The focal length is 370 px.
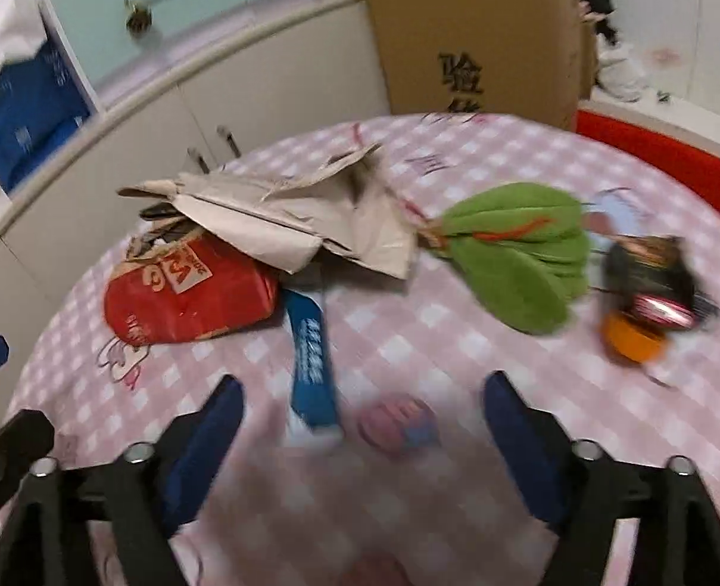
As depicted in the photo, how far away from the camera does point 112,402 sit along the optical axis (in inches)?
6.75

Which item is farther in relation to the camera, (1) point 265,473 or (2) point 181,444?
(1) point 265,473

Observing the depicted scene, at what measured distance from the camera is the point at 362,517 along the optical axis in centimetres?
11.6

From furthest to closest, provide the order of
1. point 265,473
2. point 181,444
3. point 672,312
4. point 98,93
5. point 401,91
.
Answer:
point 401,91 > point 98,93 > point 265,473 > point 672,312 > point 181,444

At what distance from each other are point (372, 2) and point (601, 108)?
728 millimetres

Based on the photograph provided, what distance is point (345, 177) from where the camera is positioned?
7.25 inches

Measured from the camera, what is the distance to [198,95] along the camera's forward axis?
519mm

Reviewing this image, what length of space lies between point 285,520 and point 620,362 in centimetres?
14.9

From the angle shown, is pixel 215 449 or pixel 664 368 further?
pixel 664 368

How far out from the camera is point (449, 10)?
1.877 feet

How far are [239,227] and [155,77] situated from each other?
597mm

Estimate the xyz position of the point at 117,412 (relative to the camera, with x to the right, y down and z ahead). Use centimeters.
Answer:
(-13.6, 6.9, 16.7)

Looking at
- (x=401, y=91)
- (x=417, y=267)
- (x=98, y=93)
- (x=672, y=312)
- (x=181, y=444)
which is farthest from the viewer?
(x=401, y=91)

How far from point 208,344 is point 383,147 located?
0.602 feet

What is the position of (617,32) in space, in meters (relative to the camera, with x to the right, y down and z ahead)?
(0.823, -0.821, 0.723)

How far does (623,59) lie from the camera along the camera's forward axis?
72.0cm

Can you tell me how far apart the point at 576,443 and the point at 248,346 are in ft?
0.49

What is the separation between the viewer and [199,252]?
0.17 m

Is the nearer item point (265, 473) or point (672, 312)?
point (672, 312)

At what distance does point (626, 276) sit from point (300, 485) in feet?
0.51

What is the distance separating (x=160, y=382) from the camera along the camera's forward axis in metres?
0.17

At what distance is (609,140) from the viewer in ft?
2.79

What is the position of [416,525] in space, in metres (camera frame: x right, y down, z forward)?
(0.020, 0.082, 0.110)
